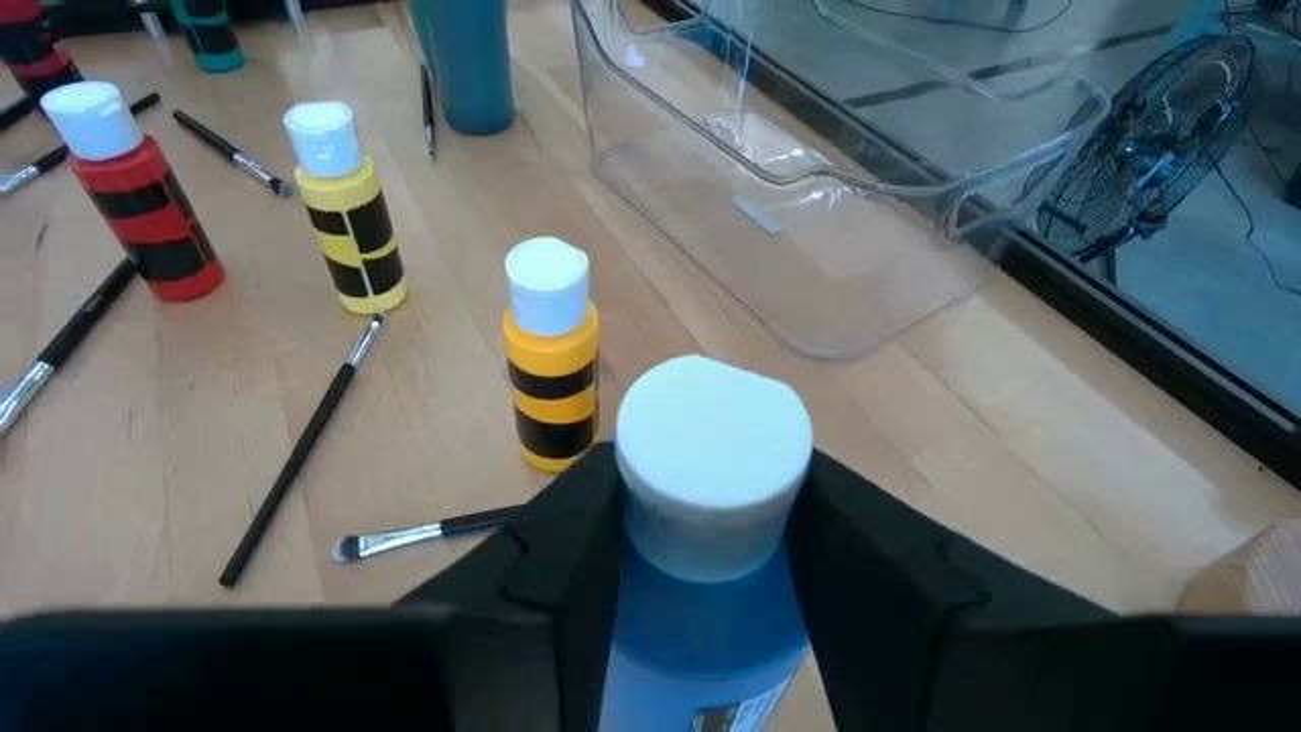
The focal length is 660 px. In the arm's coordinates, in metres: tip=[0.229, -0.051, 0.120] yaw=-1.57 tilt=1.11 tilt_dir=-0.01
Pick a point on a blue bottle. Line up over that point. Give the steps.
Blue bottle: pixel (702, 592)
Spot straight below the gripper: (711, 472)
Offset right in the image ≈ -0.003 m
Offset up in the image ≈ -0.021 m
Image right, in the arm's axes = (cos(yaw), sin(yaw)) = (cos(-1.57), sin(-1.57)) = (0.001, -1.000)
Image up, in the arm's axes = (-sin(yaw), cos(yaw)) = (1.000, 0.001)
Move = offset right × image right + offset up × image up = -0.003 × (0.001, -1.000) + (-0.021) × (1.000, 0.001) = (-0.021, 0.003) m
New position = tip + move = (0.229, -0.051) + (-0.021, 0.003) = (0.208, -0.048) m
Distance to move = √((-0.021)² + 0.003²) = 0.021 m
Lined up before the move (within 0.02 m)? 0.021 ≥ 0.02, so no
